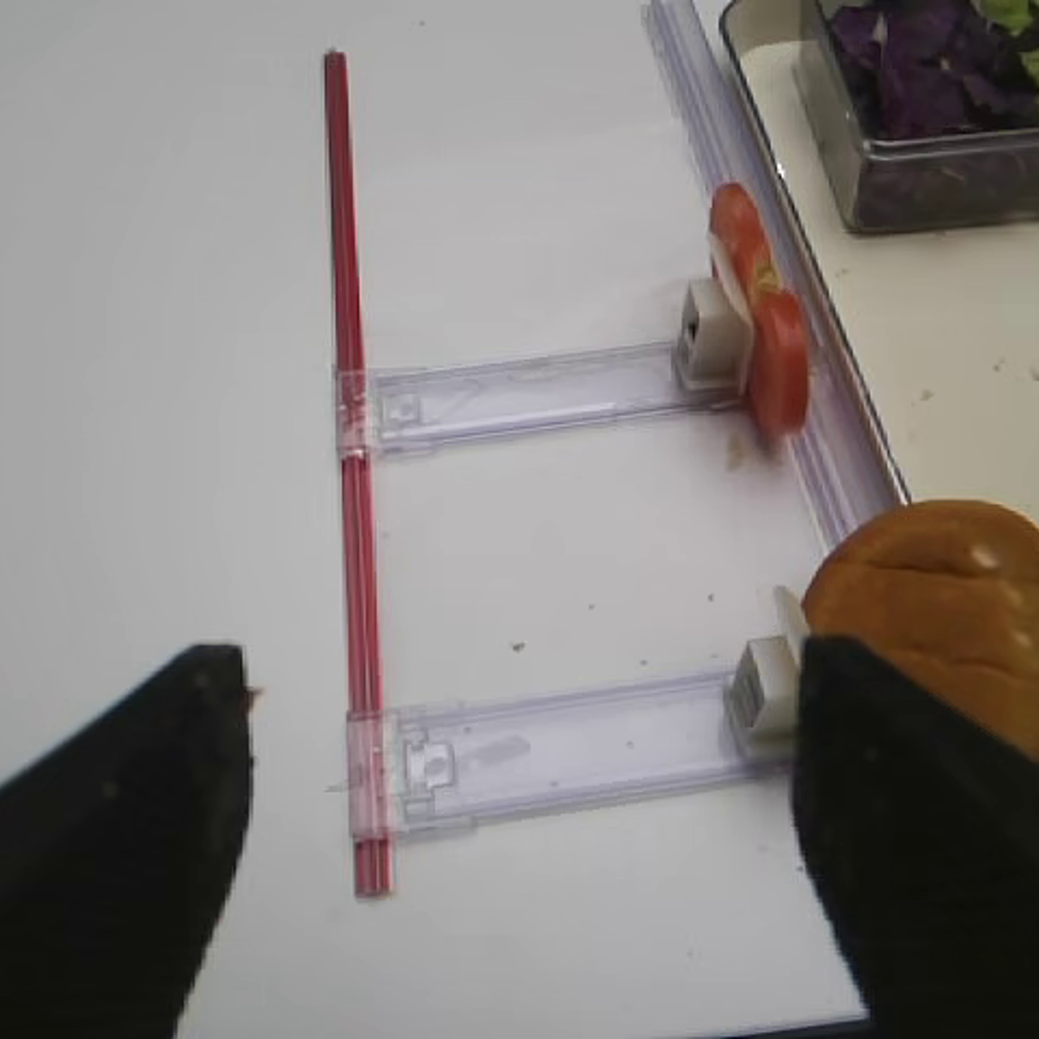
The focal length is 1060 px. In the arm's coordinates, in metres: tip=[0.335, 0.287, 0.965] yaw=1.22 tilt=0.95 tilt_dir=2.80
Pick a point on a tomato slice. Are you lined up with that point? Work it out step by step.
Tomato slice: pixel (780, 379)
Going straight down, the gripper lands at: (525, 983)
Error right in the image ~ 0.086 m
Error up in the image ~ 0.172 m
Image right, in the arm's axes = (cos(yaw), sin(yaw)) = (cos(1.22), sin(1.22)) = (0.344, 0.939)
Image up, in the arm's axes = (-sin(yaw), cos(yaw)) = (-0.939, 0.344)
Move = error right * image right + error up * image up = 0.086 * (0.344, 0.939) + 0.172 * (-0.939, 0.344) = (-0.132, 0.140) m
Goal = tip + move = (0.335, 0.287) + (-0.132, 0.140) = (0.203, 0.427) m
Length of the move = sqrt((-0.132)**2 + 0.140**2) = 0.192 m
Lined up (within 0.02 m)? 0.192 >= 0.02, so no
